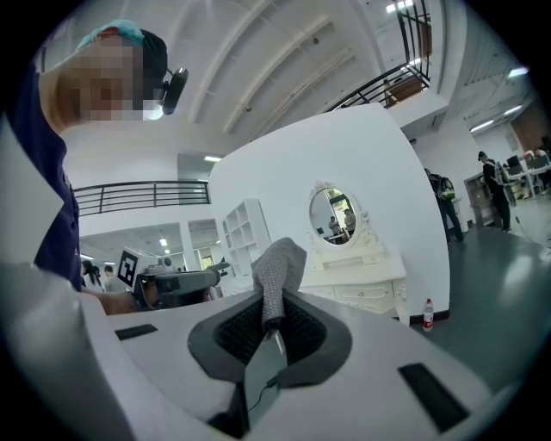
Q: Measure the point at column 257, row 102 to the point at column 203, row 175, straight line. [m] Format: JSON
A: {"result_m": 3.132}
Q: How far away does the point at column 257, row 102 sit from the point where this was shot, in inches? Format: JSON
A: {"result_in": 137.9}
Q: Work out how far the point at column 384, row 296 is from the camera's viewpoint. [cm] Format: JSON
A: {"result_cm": 58.2}
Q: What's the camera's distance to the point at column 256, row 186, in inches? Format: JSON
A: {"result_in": 76.6}
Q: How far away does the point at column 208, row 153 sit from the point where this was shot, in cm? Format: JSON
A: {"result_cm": 391.6}
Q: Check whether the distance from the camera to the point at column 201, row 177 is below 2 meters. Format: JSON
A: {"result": false}
